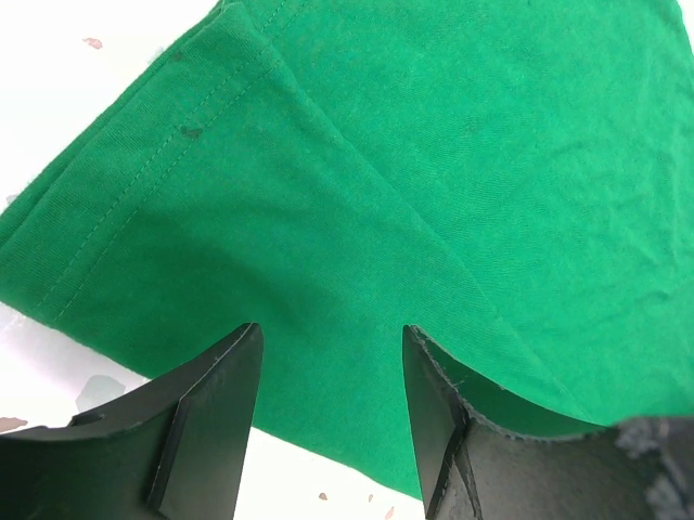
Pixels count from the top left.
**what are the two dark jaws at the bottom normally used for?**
gripping and picking things up

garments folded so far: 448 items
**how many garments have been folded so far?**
448 items have been folded so far.

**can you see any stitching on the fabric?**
yes, two rows of it

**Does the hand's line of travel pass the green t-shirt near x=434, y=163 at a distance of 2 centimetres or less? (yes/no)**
no

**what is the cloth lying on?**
a white surface with small specks

